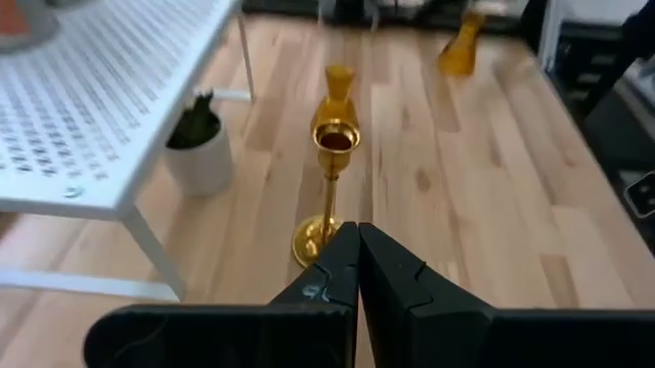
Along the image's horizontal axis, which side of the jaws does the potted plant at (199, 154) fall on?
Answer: Left.
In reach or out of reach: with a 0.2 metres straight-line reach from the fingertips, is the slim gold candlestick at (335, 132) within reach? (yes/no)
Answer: Yes.
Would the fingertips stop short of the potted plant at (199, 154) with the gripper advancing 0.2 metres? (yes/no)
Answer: Yes.
